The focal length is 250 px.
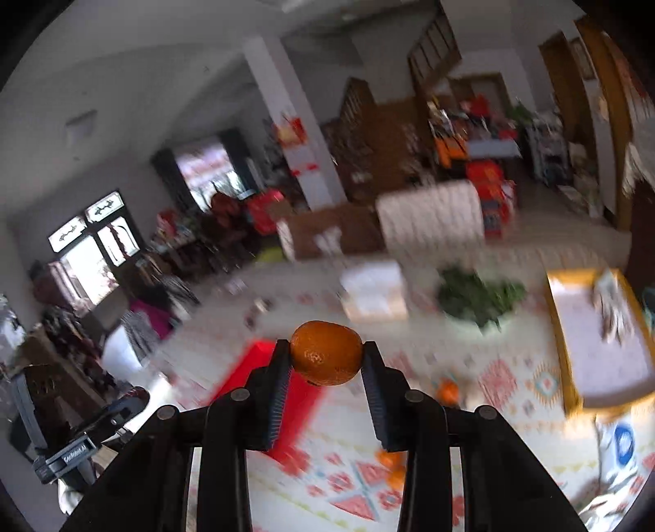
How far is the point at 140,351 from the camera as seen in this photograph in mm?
1032

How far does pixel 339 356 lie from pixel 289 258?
1148 millimetres

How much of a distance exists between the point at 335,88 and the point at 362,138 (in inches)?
64.35

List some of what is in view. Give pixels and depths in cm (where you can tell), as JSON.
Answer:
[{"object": "white box", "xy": [375, 289], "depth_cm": 54.4}, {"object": "small orange mandarin", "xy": [326, 353], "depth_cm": 10.7}, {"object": "yellow-rimmed tray", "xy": [594, 340]}, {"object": "patterned tablecloth", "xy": [512, 385], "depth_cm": 28.8}]

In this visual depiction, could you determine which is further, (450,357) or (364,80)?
(364,80)

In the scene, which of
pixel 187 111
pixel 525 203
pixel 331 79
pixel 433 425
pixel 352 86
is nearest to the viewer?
pixel 433 425

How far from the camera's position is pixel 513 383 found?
28.9 cm

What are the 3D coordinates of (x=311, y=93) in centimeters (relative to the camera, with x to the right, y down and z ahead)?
(-25.2, -390.5, 412.3)

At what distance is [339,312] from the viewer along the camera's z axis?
0.630m

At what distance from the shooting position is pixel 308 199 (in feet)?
9.316

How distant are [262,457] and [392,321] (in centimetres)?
38.0

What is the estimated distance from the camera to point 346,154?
3.414m

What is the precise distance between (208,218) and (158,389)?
11.193ft

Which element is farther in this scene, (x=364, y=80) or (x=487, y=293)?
(x=364, y=80)

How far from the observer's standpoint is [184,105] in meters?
2.810

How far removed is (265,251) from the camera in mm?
3429

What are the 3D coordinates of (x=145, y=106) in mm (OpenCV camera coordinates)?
(-2883, -2862, 2516)

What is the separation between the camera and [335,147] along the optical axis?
10.518 feet
